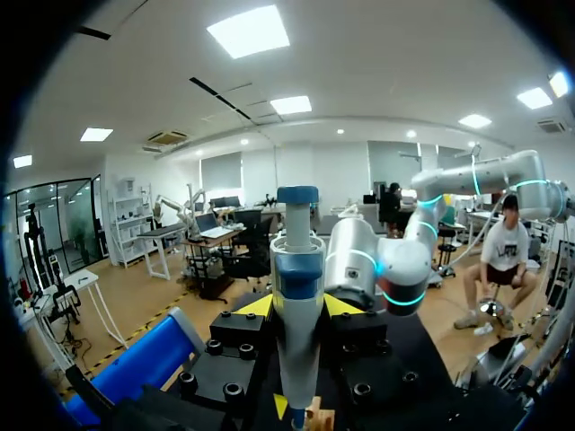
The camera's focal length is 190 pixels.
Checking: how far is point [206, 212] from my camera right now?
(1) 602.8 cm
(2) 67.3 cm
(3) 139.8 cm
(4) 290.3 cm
(4)
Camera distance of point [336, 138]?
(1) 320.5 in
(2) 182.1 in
(2)
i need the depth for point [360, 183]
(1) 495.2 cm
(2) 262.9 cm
(1)
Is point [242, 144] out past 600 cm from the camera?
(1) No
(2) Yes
(1)
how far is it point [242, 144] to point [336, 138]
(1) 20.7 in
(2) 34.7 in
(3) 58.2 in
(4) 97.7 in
(4)
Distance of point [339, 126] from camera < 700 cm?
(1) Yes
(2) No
(1)
